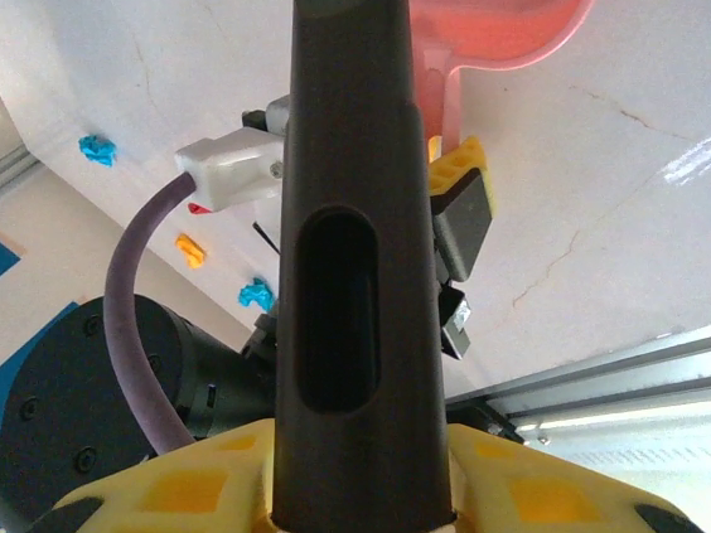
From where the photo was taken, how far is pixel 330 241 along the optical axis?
0.245 ft

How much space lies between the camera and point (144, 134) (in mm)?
506

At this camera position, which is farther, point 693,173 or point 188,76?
point 188,76

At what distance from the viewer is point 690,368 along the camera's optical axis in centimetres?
29.9

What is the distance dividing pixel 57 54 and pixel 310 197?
0.546m

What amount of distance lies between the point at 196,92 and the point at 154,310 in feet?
1.016

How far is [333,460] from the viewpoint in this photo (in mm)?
65

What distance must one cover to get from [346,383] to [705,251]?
23.8 cm

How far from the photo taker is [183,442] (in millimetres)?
98

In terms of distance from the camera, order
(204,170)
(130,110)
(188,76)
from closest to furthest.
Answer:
(204,170), (188,76), (130,110)

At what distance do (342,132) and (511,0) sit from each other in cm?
17.1

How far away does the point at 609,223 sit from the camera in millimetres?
257

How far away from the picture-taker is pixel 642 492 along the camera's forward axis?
2.73 inches

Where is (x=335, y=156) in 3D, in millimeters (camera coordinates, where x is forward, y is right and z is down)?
(74, -3, -16)

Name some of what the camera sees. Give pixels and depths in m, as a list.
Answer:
- dark brush handle (358, 217): 0.073 m
- dustpan (496, 22): 0.211 m

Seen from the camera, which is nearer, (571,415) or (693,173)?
(693,173)

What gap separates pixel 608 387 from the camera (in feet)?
1.183

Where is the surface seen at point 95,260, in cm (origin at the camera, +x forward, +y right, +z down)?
(82.7, -43.5, -1.0)
